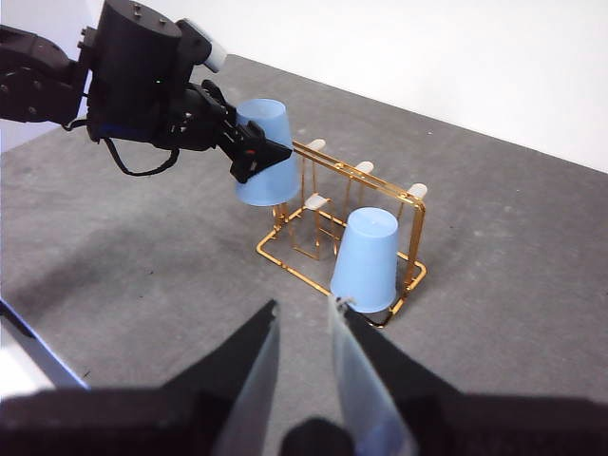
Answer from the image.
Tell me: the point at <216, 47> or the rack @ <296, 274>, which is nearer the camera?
The point at <216, 47>.

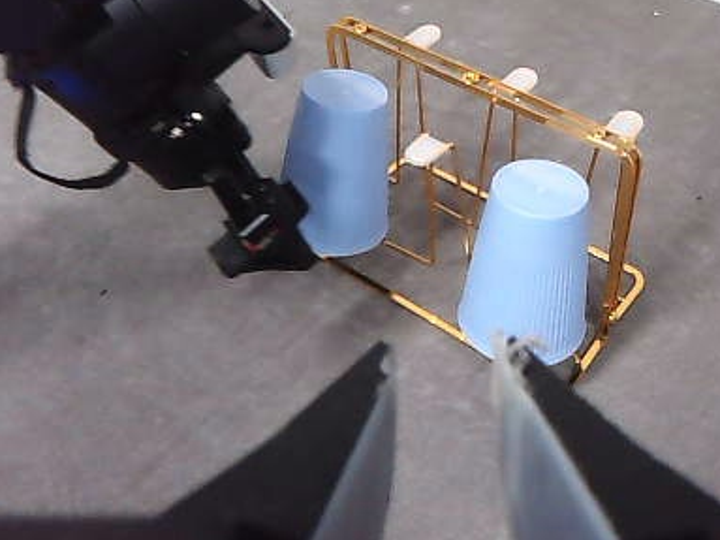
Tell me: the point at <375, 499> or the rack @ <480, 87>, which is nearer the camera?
The point at <375, 499>.

